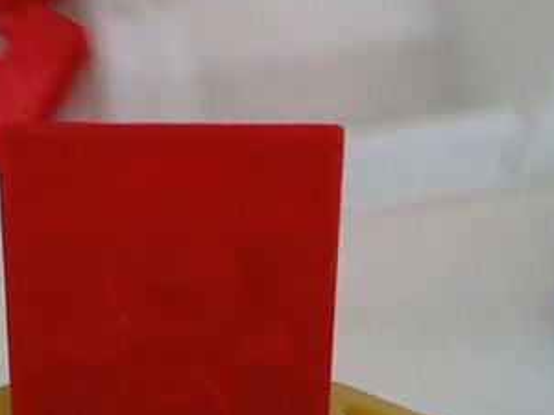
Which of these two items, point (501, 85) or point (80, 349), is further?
point (501, 85)

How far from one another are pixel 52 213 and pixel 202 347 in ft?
0.06

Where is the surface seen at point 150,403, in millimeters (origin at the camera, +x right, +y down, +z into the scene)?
(-12, 18, 69)

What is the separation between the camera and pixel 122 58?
15.7 cm

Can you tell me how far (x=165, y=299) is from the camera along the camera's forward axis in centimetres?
6.7

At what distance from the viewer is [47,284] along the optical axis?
65 mm

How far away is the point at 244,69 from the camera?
0.24 metres

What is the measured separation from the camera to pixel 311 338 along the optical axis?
0.07 m

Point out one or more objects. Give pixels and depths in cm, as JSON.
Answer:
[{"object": "white tray", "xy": [410, 154], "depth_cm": 21.1}, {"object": "red lego", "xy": [170, 343], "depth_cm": 6.8}]

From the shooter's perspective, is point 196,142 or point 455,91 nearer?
point 196,142

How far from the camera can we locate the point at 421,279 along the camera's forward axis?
0.837 ft

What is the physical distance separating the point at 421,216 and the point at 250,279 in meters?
0.20

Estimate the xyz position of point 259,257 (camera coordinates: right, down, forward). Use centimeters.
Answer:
(-0.2, 0.4, 6.7)

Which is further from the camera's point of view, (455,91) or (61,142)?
(455,91)

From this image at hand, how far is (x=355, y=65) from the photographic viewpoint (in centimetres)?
25.0

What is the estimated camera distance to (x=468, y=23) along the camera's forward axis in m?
0.24

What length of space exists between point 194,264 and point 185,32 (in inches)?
4.14

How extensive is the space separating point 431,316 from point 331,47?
9.6 centimetres
